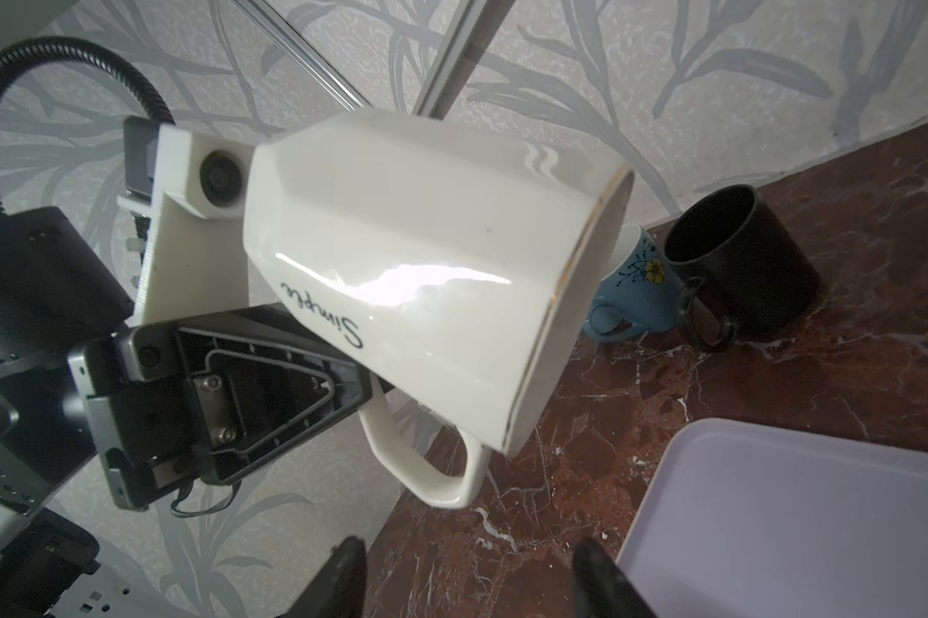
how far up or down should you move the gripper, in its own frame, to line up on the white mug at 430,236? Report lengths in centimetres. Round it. Shift 7 centimetres up.
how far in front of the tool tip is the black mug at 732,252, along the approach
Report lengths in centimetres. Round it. 23 centimetres more.
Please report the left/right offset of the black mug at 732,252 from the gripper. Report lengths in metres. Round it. About 0.22 metres right.
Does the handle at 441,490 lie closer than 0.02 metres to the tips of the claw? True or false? false
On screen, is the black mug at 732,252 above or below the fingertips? In the frame, the black mug at 732,252 is above the fingertips.
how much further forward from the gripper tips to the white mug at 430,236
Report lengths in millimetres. 25 millimetres in the pointing direction.
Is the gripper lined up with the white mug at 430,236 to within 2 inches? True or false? false
